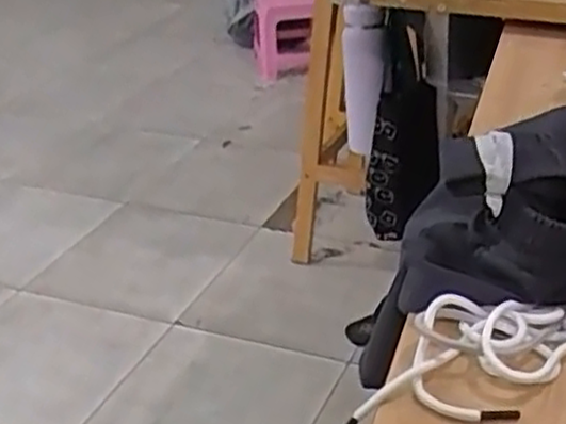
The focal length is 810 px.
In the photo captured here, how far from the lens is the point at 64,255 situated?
2.136 metres

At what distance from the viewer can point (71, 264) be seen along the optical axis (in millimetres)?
2100

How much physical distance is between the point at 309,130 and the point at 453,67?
1.956 ft

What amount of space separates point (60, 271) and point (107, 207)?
0.239 meters

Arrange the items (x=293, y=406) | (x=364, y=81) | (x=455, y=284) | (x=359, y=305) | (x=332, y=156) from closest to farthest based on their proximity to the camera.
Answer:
(x=455, y=284) < (x=364, y=81) < (x=293, y=406) < (x=359, y=305) < (x=332, y=156)

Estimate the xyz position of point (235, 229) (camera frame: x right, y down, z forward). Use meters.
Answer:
(-0.117, 0.044, 2.085)

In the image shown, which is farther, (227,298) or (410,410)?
(227,298)

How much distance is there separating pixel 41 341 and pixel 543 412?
60.18 inches

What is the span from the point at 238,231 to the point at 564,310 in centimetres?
158.1

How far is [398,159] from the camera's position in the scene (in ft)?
4.245

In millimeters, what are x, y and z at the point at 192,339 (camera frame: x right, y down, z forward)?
(-188, 270, 1774)

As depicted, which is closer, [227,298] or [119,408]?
[119,408]

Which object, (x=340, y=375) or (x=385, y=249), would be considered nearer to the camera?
(x=340, y=375)

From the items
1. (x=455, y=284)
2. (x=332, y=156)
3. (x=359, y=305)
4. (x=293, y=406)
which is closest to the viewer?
(x=455, y=284)

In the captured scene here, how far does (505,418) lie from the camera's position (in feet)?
1.511

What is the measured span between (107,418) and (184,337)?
250 millimetres

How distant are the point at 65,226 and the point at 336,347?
0.893 meters

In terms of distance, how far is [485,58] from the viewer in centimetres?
117.7

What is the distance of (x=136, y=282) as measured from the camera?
1963 mm

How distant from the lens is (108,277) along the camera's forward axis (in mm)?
2014

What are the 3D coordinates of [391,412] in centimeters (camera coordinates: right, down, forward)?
(6.5, 12.0, 48.0)

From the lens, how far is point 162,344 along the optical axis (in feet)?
5.806

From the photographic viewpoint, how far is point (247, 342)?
5.680 feet
